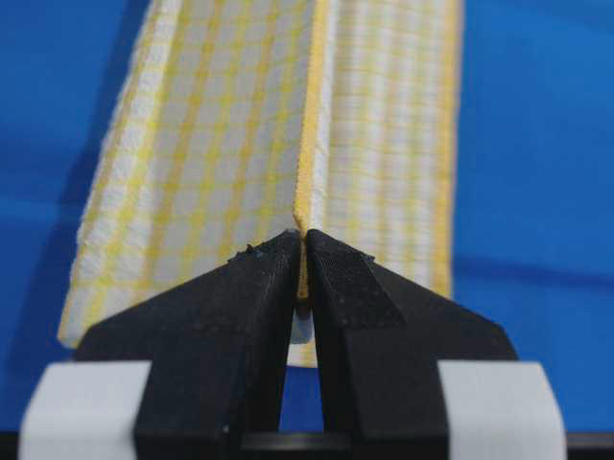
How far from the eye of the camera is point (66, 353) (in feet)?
0.71

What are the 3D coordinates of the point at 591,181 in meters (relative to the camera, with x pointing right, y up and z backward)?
(0.142, 0.021, -0.292)

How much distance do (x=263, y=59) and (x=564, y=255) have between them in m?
0.16

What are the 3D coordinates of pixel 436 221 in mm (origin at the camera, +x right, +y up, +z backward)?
(61, 2, -264)

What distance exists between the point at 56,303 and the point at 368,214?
0.13 m

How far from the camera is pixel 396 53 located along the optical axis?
29.4 cm

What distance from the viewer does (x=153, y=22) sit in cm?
27.3

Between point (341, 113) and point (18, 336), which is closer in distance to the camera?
point (18, 336)

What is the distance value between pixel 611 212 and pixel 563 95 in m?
0.07

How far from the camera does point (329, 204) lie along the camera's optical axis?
0.26 metres

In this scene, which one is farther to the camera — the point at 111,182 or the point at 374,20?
the point at 374,20

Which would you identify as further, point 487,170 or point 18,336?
point 487,170

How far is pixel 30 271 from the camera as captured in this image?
0.740 feet

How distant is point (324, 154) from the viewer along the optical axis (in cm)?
26.3

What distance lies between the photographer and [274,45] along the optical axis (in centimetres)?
27.6

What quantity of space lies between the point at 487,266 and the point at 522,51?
12.4 cm

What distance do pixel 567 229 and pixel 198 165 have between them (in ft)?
0.55

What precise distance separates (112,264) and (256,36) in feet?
0.41

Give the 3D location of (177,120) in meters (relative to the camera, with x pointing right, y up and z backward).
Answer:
(-0.050, 0.045, -0.258)

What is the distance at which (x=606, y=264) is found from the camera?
0.28 meters

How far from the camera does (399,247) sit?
255 millimetres
